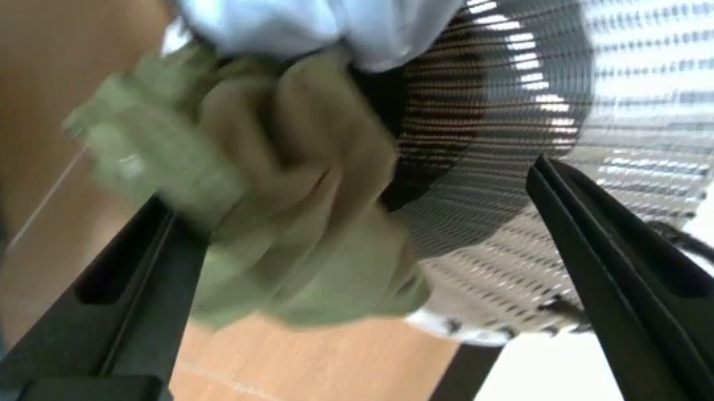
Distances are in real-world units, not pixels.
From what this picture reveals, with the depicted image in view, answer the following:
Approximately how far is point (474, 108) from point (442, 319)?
454mm

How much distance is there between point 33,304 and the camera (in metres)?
0.542

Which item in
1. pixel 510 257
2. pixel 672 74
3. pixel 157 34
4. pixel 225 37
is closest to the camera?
pixel 225 37

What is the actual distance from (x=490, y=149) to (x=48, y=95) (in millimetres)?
572

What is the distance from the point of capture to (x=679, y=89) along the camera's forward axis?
1.545 ft

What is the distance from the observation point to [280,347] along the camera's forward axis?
716mm

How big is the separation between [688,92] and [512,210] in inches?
8.81

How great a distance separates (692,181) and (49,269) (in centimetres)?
73.0

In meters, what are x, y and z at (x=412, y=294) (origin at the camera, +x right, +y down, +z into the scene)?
(0.029, 0.050, 0.230)

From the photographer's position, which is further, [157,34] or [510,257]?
[157,34]

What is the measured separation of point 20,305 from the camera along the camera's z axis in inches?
21.10

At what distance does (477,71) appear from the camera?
2.061ft

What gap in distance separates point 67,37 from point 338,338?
0.614 metres

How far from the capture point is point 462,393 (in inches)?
36.26

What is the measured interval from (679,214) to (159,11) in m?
0.620

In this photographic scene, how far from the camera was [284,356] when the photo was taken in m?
0.724

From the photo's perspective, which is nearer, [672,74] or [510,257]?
[510,257]

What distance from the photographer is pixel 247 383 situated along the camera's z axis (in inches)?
27.31

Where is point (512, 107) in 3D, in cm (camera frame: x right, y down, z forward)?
(22.1, -13.2, 61.1)

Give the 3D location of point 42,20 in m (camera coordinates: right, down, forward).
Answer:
(-0.372, -0.213, 0.491)

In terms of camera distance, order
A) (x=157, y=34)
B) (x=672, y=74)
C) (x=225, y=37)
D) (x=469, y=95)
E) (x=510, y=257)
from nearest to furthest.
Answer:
(x=225, y=37)
(x=510, y=257)
(x=672, y=74)
(x=157, y=34)
(x=469, y=95)

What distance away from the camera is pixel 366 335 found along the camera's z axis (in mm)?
820
